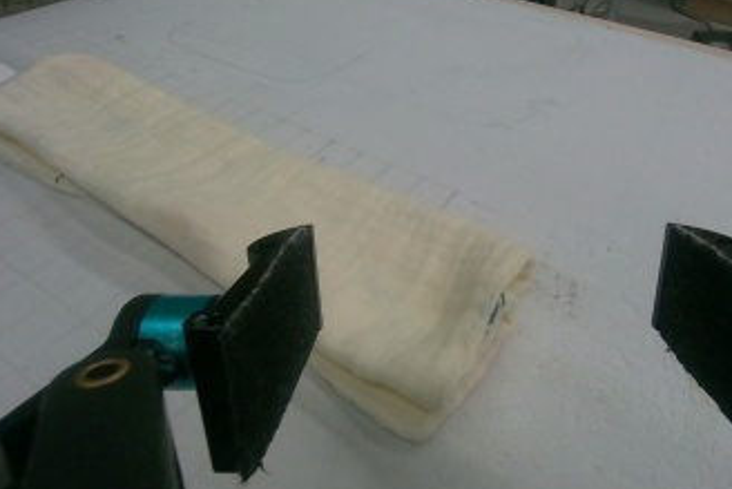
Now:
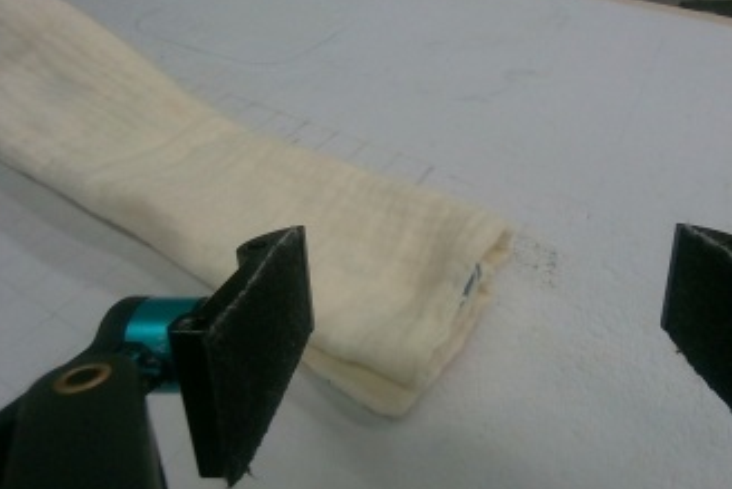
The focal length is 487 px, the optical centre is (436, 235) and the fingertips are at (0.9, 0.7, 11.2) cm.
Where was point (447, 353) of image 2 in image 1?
[470, 380]
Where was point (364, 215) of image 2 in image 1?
[391, 237]
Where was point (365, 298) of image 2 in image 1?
[391, 320]
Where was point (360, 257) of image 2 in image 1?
[386, 280]
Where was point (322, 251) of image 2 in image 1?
[349, 271]
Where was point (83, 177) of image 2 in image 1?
[124, 185]
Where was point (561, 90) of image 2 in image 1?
[582, 121]
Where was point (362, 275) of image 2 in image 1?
[388, 298]
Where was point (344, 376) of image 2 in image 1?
[368, 397]
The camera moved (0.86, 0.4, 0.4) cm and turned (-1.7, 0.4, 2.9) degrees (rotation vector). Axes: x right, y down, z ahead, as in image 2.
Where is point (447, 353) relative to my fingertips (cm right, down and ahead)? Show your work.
Same point in image 1: (470, 380)
Lens distortion: small
Without the rotation = (470, 380) rotated by (1.7, -0.4, -2.9) degrees = (473, 363)
Parallax in x = 473 - 447 = 26 px
Pixels from centre = 473 - 436 = 37 px
Depth = (focal length * move right - pixels from centre * move ahead) / parallax = (487 * 0.86 - 37 * 0.4) / 26 = (418.82 - 14.8) / 26 = 404.02 / 26 = 15.5 cm
Right of the camera = (x - centre x) * depth / focal length = (447 - 436) * 15.5 / 487 = 0.4 cm
Down from the camera = (y - centre y) * depth / focal length = (353 - 235) * 15.5 / 487 = 3.8 cm
Offset = (right, down, depth) - fingertips = (0.4, 3.8, 15.5) - (0.9, 0.7, 11.2) = (-0.5, 3.1, 4.3) cm
If I closed now, would that point be between the fingertips? no
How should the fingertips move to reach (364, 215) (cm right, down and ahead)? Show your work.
Same point in image 1: (391, 237)
Lens distortion: small
Without the rotation = (391, 237) rotated by (1.7, -0.4, -2.9) degrees = (387, 225)
Parallax in x = 387 - 364 = 23 px
Pixels from centre = 387 - 436 = -49 px
Depth = (focal length * move right - pixels from centre * move ahead) / parallax = (487 * 0.86 - (-49) * 0.4) / 23 = (418.82 - (-19.6)) / 23 = 438.42 / 23 = 19.1 cm
Right of the camera = (x - centre x) * depth / focal length = (364 - 436) * 19.1 / 487 = -2.8 cm
Down from the camera = (y - centre y) * depth / focal length = (215 - 235) * 19.1 / 487 = -0.8 cm
Offset = (right, down, depth) - fingertips = (-2.8, -0.8, 19.1) - (0.9, 0.7, 11.2) = (-3.7, -1.5, 7.9) cm
If I closed now, would that point be between the fingertips? no
